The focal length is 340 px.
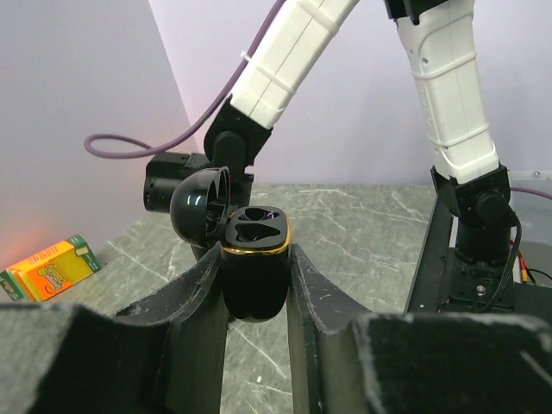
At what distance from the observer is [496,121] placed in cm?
63.1

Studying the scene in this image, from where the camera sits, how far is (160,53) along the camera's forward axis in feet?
2.97

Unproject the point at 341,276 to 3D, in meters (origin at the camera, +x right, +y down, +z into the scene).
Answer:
(0.103, 0.103, 0.519)

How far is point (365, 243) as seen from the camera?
579mm

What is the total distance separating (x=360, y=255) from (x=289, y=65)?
1.101ft

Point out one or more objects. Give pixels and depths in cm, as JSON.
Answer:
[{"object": "open case", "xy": [256, 280], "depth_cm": 10.5}]

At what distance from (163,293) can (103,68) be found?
2.831ft

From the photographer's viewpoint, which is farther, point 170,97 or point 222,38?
point 170,97

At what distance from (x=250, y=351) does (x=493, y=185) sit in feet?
1.18

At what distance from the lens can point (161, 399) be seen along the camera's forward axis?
2.47 inches

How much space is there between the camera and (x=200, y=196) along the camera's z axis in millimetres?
101

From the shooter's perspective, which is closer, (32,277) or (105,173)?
(32,277)

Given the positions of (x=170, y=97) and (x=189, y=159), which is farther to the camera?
(x=170, y=97)

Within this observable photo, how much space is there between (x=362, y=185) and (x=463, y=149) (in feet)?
1.32

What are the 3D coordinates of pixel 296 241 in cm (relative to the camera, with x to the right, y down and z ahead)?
(4.0, 6.0, 63.8)

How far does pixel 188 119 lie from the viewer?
1009 millimetres

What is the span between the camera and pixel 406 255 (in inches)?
20.73

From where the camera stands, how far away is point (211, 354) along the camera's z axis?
0.10 meters
